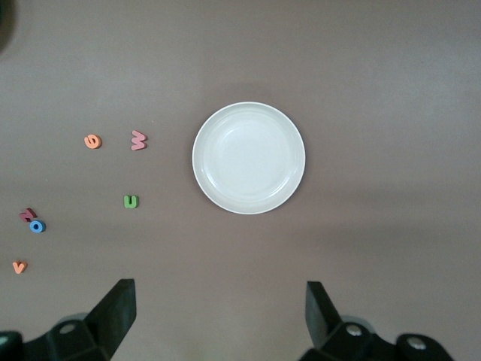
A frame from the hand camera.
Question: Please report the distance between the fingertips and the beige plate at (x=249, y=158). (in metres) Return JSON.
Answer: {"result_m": 0.380}

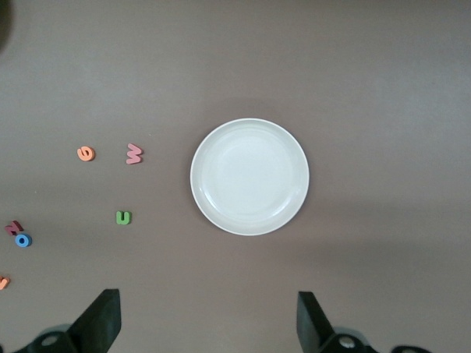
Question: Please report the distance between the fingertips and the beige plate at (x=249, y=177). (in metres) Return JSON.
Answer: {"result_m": 0.371}

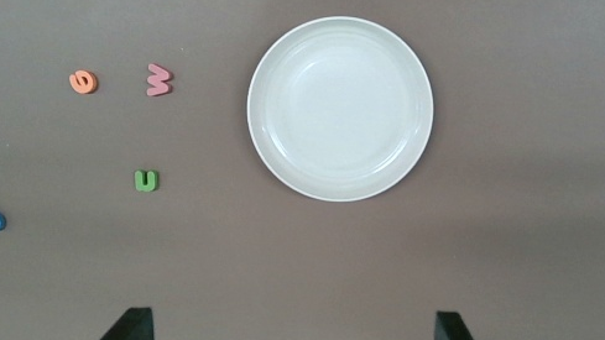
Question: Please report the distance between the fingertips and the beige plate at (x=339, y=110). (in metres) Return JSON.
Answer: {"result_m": 0.380}

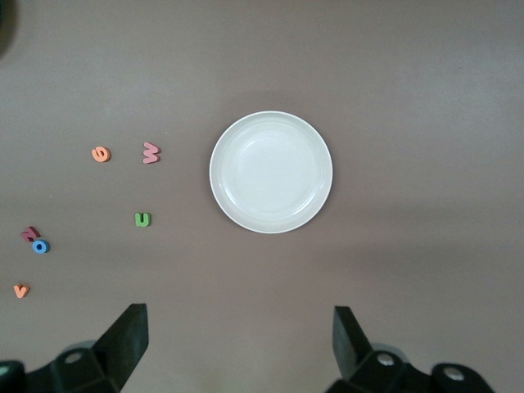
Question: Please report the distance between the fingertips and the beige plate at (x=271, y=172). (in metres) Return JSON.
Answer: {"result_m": 0.380}

